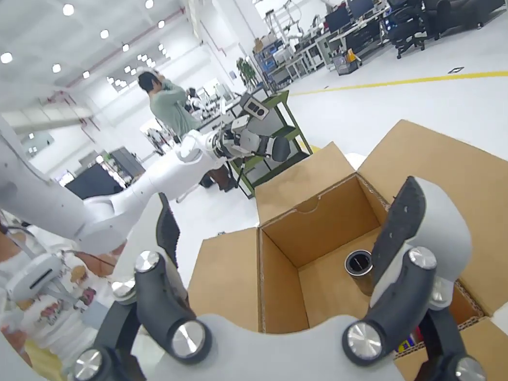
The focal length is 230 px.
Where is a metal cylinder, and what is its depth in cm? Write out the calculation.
Location: (357, 263)
Edges: (357, 250), (361, 291)
Size in the image = sqrt((361 - 357)^2 + (291 - 250)^2) = 41 px
Actual size: about 6.9 cm
Distance from the camera = focal length * actual size / size in the image = 230 * 6.9 / 41 = 38.7 cm
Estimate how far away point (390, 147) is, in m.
0.393
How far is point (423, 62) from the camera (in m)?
3.092
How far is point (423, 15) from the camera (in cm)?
337.7
